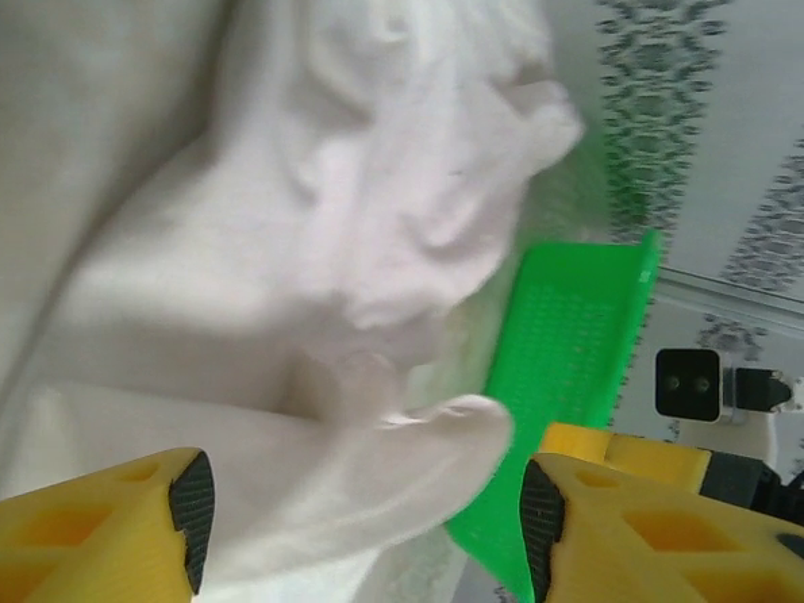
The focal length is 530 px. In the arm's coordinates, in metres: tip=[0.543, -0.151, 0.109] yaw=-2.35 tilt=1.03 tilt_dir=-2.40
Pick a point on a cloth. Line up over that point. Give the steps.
Cloth: pixel (246, 312)
Where the gripper would land: (75, 332)
Offset right in the image ≈ 0.056 m
Offset up in the image ≈ -0.023 m (as if seen from straight overhead; perspective puts the point's pixel above the landing spot)
Image right, in the arm's axes = (cos(yaw), sin(yaw)) = (cos(-2.35), sin(-2.35)) = (-0.703, -0.711)
Image up, in the arm's axes = (-sin(yaw), cos(yaw)) = (0.711, -0.703)
Move = offset right × image right + offset up × image up = 0.056 × (-0.703, -0.711) + (-0.023) × (0.711, -0.703) = (-0.056, -0.024) m
Target = tip + move = (0.543, -0.151) + (-0.056, -0.024) = (0.487, -0.175) m
Length of the move = √((-0.056)² + (-0.024)²) = 0.061 m
Lined up before the move (within 0.02 m)? 0.061 ≥ 0.02, so no
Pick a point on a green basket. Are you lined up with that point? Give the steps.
Green basket: pixel (580, 298)
Where the gripper would land: (75, 332)
Offset right in the image ≈ 0.349 m
Offset up in the image ≈ -0.139 m (as if seen from straight overhead; perspective puts the point's pixel above the landing spot)
Image right, in the arm's axes = (cos(yaw), sin(yaw)) = (cos(-2.35), sin(-2.35)) = (-0.703, -0.711)
Image up, in the arm's axes = (-sin(yaw), cos(yaw)) = (0.711, -0.703)
Move = offset right × image right + offset up × image up = 0.349 × (-0.703, -0.711) + (-0.139) × (0.711, -0.703) = (-0.344, -0.150) m
Target = tip + move = (0.543, -0.151) + (-0.344, -0.150) = (0.199, -0.301) m
Length of the move = √((-0.344)² + (-0.150)²) = 0.375 m
Lined up (within 0.02 m)? 0.375 ≥ 0.02, so no
